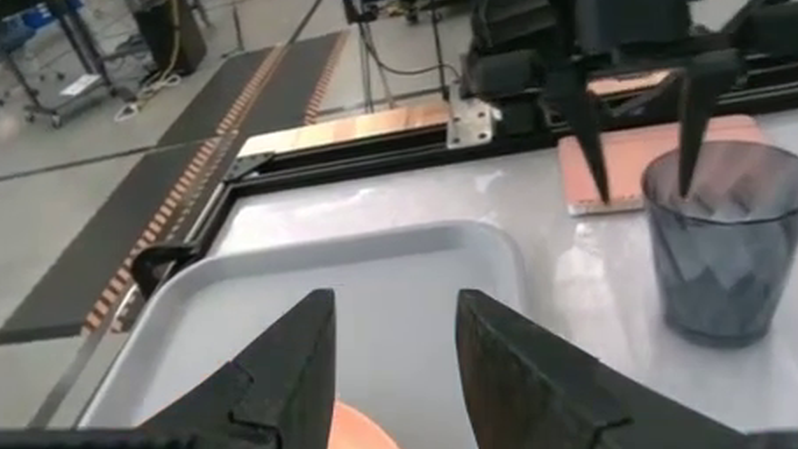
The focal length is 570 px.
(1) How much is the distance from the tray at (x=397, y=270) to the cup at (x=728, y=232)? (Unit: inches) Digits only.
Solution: 11.2
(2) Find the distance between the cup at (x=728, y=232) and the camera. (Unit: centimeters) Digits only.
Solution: 33.0
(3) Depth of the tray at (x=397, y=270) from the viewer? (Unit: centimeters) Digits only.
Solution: 55.2
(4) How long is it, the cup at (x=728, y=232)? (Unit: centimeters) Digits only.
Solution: 13.8
